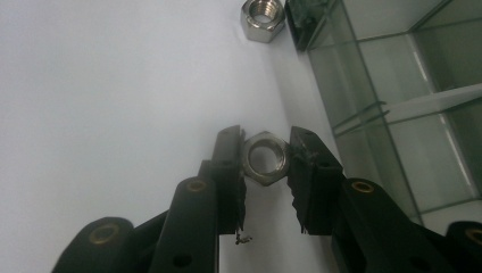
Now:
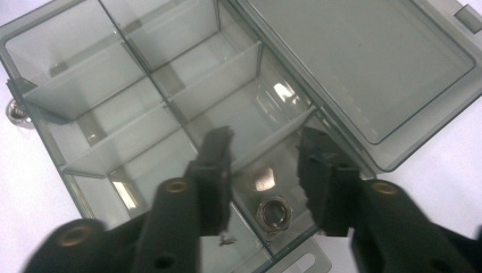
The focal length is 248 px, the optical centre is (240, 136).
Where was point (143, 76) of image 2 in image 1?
[402, 33]
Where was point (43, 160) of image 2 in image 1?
[256, 83]
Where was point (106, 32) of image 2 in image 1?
out of view
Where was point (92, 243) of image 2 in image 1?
on the gripper
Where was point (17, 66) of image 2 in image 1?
out of view
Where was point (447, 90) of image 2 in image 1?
out of view
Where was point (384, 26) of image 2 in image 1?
out of view
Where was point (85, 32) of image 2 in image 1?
out of view
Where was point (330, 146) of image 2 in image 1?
on the gripper
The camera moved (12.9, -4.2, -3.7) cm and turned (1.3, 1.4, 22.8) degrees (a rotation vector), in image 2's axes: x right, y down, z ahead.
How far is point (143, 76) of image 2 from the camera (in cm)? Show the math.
Match in image 1: (402, 33)
Lens distortion: small
With the camera's turn undone = (402, 33) rotated by (-1.3, -1.4, -22.8) degrees = (342, -11)
Shift in x = 342 - 143 = 199 px
Pixels from centre = 342 - 240 = 102 px
Depth = (focal length × move right - pixels from centre × move ahead) / shift = (248 × 12.9 - 102 × (-3.7)) / 199 = (3199.2 - (-377.4)) / 199 = 3576.6 / 199 = 18.0 cm
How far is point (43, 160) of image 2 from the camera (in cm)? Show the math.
Match in image 1: (256, 83)
Lens distortion: small
With the camera's turn undone = (256, 83) rotated by (-1.3, -1.4, -22.8) degrees = (229, 88)
Shift in x = 229 - 43 = 186 px
Pixels from centre = 229 - 240 = -11 px
Depth = (focal length × move right - pixels from centre × move ahead) / shift = (248 × 12.9 - (-11) × (-3.7)) / 186 = (3199.2 - 40.7) / 186 = 3158.5 / 186 = 17.0 cm
